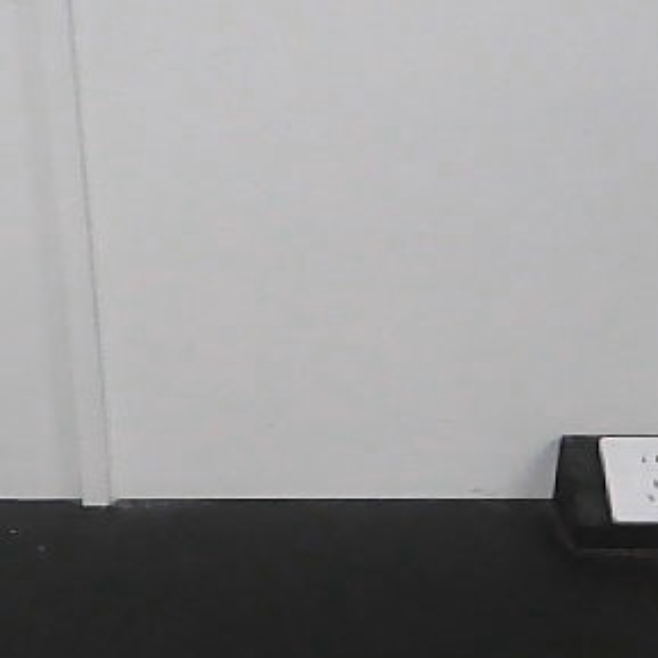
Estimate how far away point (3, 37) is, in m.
0.90
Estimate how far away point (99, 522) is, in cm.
103.2
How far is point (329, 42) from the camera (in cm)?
89.7
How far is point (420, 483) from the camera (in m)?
1.06
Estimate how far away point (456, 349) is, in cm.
100.5
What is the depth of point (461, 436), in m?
1.04
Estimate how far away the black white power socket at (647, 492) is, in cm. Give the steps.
Opposite edges: (647, 436), (647, 547)
Real size ≈ 10.4 cm
Size in pixels = 547 − 436 = 111 px
Focal length ≈ 1120 px
Distance from the camera = focal length × real size ÷ size in pixels = 1120 × 10.4 ÷ 111 = 104.9 cm
